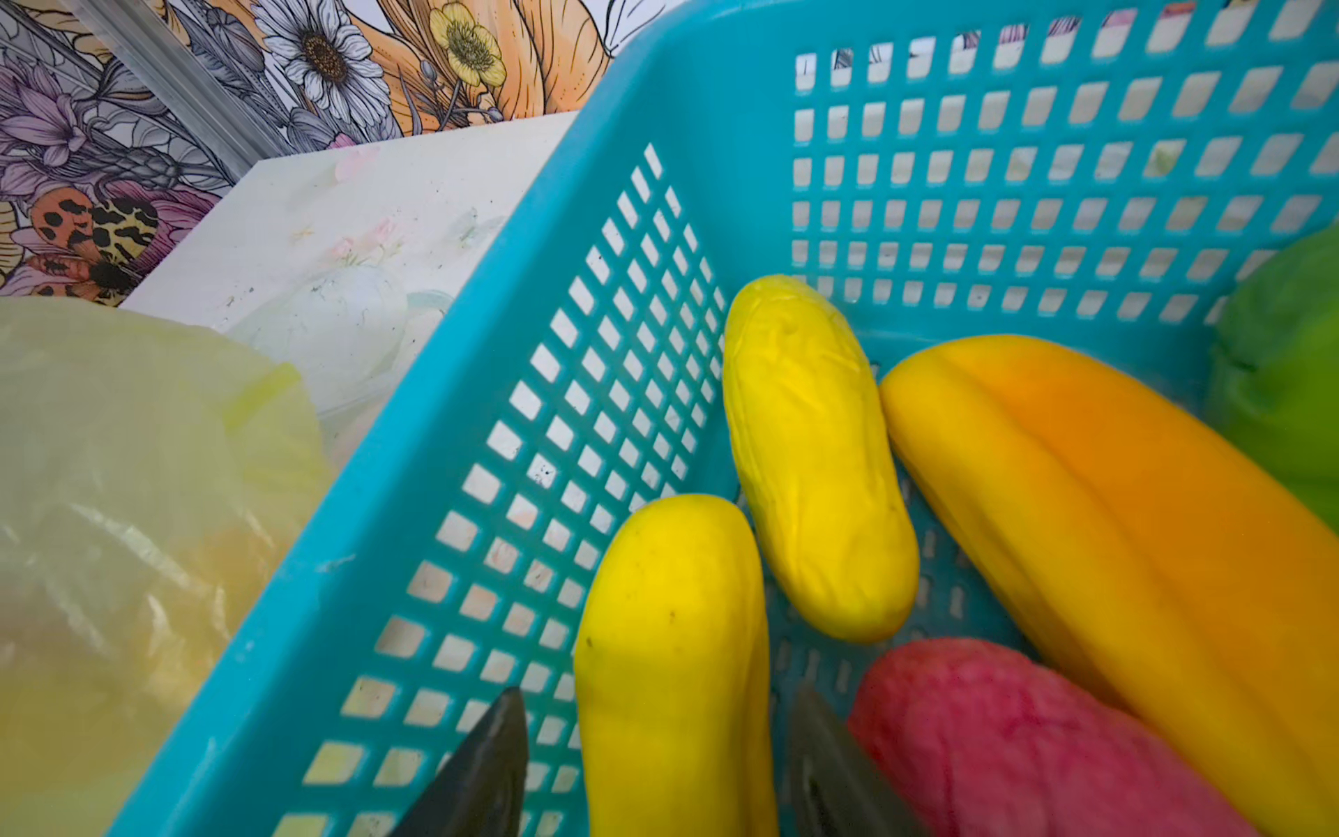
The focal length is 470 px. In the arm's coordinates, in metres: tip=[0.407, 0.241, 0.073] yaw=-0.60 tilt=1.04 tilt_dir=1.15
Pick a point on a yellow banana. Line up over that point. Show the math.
Yellow banana: pixel (674, 653)
Going straight down, the gripper lands at: (657, 713)
Error right in the picture: about 0.004 m
Error up in the picture: about 0.010 m
Picture right, in the arm's axes = (cos(yaw), sin(yaw)) = (cos(-0.60), sin(-0.60)) = (0.825, -0.565)
Picture up, in the arm's axes = (-sin(yaw), cos(yaw)) = (0.565, 0.825)
Move = error right * picture right + error up * picture up = 0.004 * (0.825, -0.565) + 0.010 * (0.565, 0.825) = (0.009, 0.006) m
Goal = tip + move = (0.407, 0.241) + (0.009, 0.006) = (0.416, 0.247) m
Length of the move = sqrt(0.009^2 + 0.006^2) = 0.011 m
Lined up before moving (within 0.02 m)? 0.011 < 0.02, so yes
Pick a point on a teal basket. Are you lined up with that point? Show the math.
Teal basket: pixel (508, 405)
Going straight down, the gripper lands at: (657, 713)
Error right in the picture: about -0.025 m
Error up in the picture: about 0.057 m
Picture right, in the arm's axes = (cos(yaw), sin(yaw)) = (cos(-0.60), sin(-0.60)) = (0.825, -0.565)
Picture up, in the arm's axes = (-sin(yaw), cos(yaw)) = (0.565, 0.825)
Move = error right * picture right + error up * picture up = -0.025 * (0.825, -0.565) + 0.057 * (0.565, 0.825) = (0.012, 0.061) m
Goal = tip + move = (0.407, 0.241) + (0.012, 0.061) = (0.419, 0.302) m
Length of the move = sqrt(0.012^2 + 0.061^2) = 0.062 m
Lined up (within 0.02 m)? 0.062 >= 0.02, so no
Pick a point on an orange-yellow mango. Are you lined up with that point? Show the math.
Orange-yellow mango: pixel (1123, 508)
Going straight down, the gripper lands at: (657, 713)
Error right in the picture: about 0.101 m
Error up in the picture: about 0.034 m
Picture right, in the arm's axes = (cos(yaw), sin(yaw)) = (cos(-0.60), sin(-0.60)) = (0.825, -0.565)
Picture up, in the arm's axes = (-sin(yaw), cos(yaw)) = (0.565, 0.825)
Move = error right * picture right + error up * picture up = 0.101 * (0.825, -0.565) + 0.034 * (0.565, 0.825) = (0.103, -0.029) m
Goal = tip + move = (0.407, 0.241) + (0.103, -0.029) = (0.510, 0.212) m
Length of the move = sqrt(0.103^2 + (-0.029)^2) = 0.107 m
Lined up (within 0.02 m)? 0.107 >= 0.02, so no
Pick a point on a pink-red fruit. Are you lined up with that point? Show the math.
Pink-red fruit: pixel (1015, 740)
Going straight down, the gripper lands at: (657, 713)
Error right in the picture: about 0.063 m
Error up in the picture: about -0.005 m
Picture right, in the arm's axes = (cos(yaw), sin(yaw)) = (cos(-0.60), sin(-0.60)) = (0.825, -0.565)
Picture up, in the arm's axes = (-sin(yaw), cos(yaw)) = (0.565, 0.825)
Move = error right * picture right + error up * picture up = 0.063 * (0.825, -0.565) + (-0.005) * (0.565, 0.825) = (0.049, -0.040) m
Goal = tip + move = (0.407, 0.241) + (0.049, -0.040) = (0.456, 0.201) m
Length of the move = sqrt(0.049^2 + (-0.040)^2) = 0.063 m
Lined up (within 0.02 m)? 0.063 >= 0.02, so no
